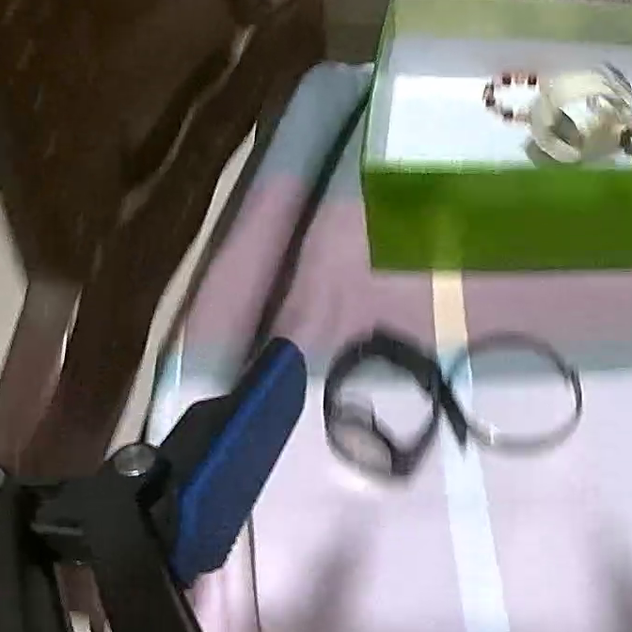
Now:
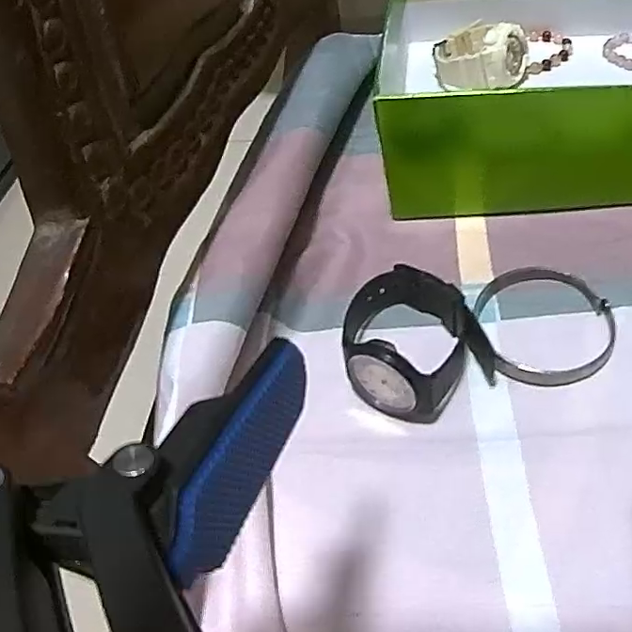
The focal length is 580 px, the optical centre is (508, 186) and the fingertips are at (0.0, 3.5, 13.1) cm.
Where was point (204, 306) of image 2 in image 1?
[191, 360]
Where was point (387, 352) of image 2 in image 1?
[365, 412]
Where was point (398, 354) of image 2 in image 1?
[375, 415]
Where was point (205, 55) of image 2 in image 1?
[195, 105]
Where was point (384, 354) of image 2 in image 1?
[362, 414]
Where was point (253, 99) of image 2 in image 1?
[240, 141]
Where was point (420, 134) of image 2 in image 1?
[403, 190]
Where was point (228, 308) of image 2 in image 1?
[213, 362]
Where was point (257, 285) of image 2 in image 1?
[242, 338]
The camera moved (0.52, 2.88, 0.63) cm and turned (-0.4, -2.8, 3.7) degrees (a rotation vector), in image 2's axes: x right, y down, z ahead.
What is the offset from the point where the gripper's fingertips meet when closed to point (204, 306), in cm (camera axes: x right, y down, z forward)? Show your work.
Match in image 1: (191, 360)
Lens distortion: too large to triangulate
Estimated depth ≈ 19.0 cm
Right of the camera ≈ -11.3 cm
Down from the camera ≈ 4.4 cm
Offset = (right, down, depth) − fingertips = (-11.3, 4.4, 19.0) − (0.0, 3.5, 13.1) = (-11.3, 0.9, 5.9) cm
Is that point where the fingertips would close? no
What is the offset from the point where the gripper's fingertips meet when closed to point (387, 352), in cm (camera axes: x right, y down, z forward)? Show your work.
Match in image 1: (365, 412)
Lens distortion: too large to triangulate
Estimated depth ≈ 19.3 cm
Right of the camera ≈ -4.2 cm
Down from the camera ≈ 5.8 cm
Offset = (right, down, depth) − fingertips = (-4.2, 5.8, 19.3) − (0.0, 3.5, 13.1) = (-4.2, 2.3, 6.2) cm
Is that point where the fingertips would close? no
